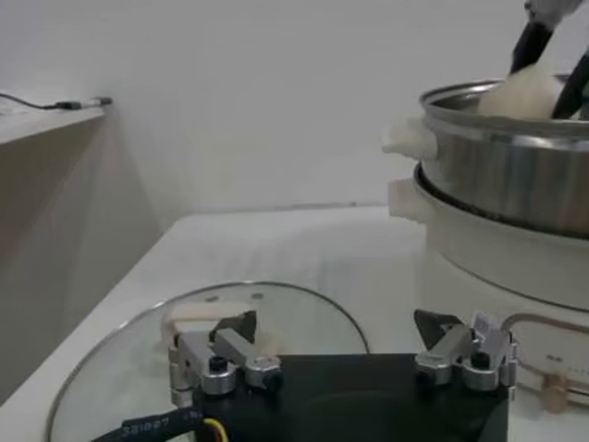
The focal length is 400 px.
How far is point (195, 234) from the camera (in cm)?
66.1
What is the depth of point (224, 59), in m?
0.635
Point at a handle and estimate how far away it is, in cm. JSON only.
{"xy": [410, 139], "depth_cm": 33.5}
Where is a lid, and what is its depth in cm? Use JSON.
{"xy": [113, 390], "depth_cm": 36.0}
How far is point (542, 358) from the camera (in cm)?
29.8
